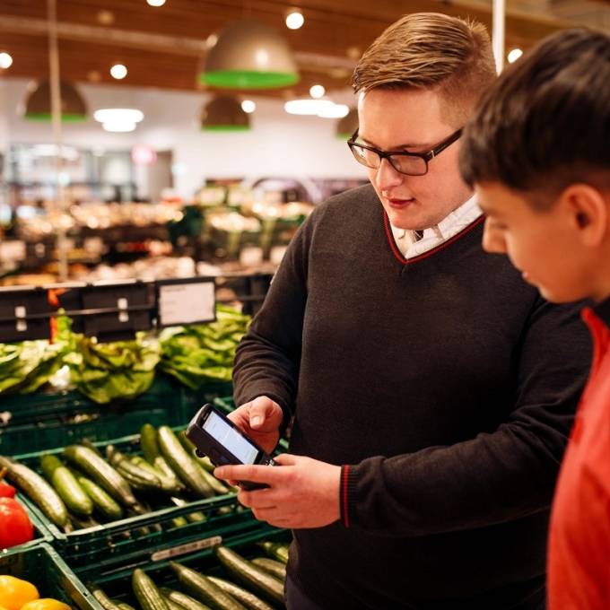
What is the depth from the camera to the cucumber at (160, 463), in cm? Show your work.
Opposite edges: (143, 425), (175, 494)
Actual size across the line of sight ≈ 25.7 cm
Apparent size = sqrt((175 - 143)^2 + (494 - 425)^2) = 76 px
Focal length ≈ 780 px
Depth = focal length * actual size / apparent size = 780 * 25.7 / 76 = 263.8 cm
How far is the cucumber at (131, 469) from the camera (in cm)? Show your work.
Opposite edges: (106, 454), (161, 489)
Actual size across the line of sight ≈ 20.4 cm
Apparent size = sqrt((161 - 106)^2 + (489 - 454)^2) = 65 px
Depth = focal length * actual size / apparent size = 780 * 20.4 / 65 = 244.8 cm
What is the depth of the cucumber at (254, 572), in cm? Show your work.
Opposite edges: (215, 552), (284, 596)
Actual size across the line of sight ≈ 22.8 cm
Apparent size = sqrt((284 - 215)^2 + (596 - 552)^2) = 82 px
Depth = focal length * actual size / apparent size = 780 * 22.8 / 82 = 216.9 cm
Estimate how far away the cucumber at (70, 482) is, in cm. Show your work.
Opposite edges: (45, 455), (88, 516)
Actual size across the line of sight ≈ 22.8 cm
Apparent size = sqrt((88 - 45)^2 + (516 - 455)^2) = 75 px
Depth = focal length * actual size / apparent size = 780 * 22.8 / 75 = 237.1 cm
